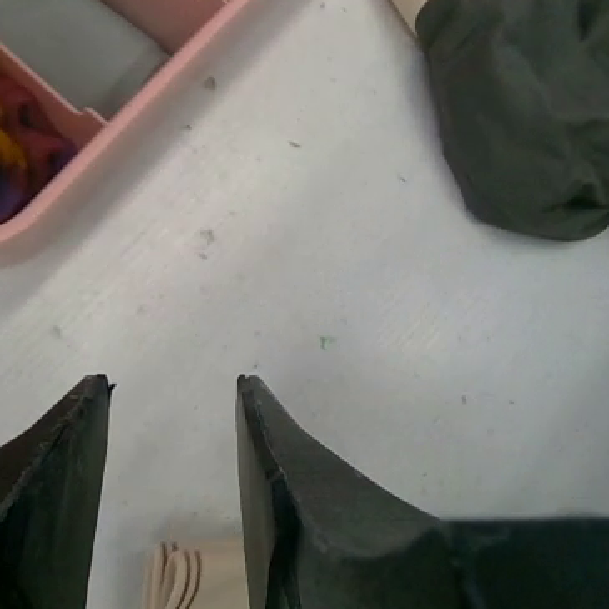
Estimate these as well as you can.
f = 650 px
- the black cloth near (579, 47) ahead of fingertips along the approach axis (centimeters): 21.7
- the black cloth near (579, 47) left/right from fingers (centimeters): right: 19.3
